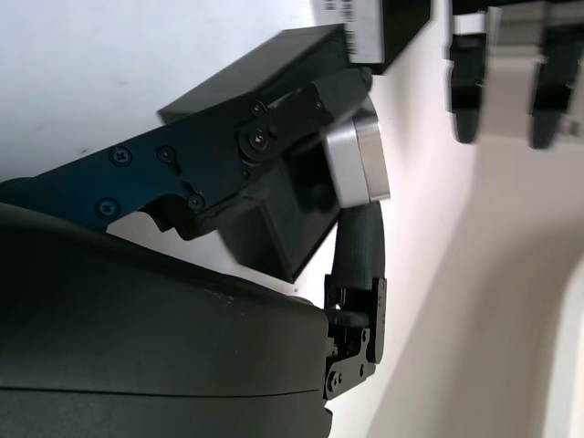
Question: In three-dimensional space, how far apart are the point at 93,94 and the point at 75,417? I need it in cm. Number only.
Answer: 9.2

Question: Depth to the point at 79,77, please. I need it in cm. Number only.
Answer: 10.3

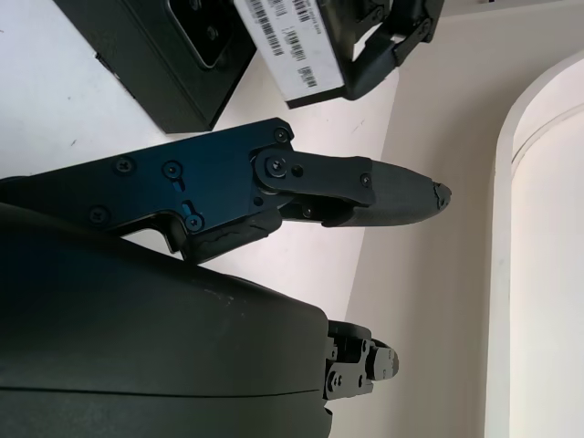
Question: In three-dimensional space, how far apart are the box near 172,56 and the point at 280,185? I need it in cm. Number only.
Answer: 12.3

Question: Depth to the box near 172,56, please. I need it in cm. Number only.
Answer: 17.2

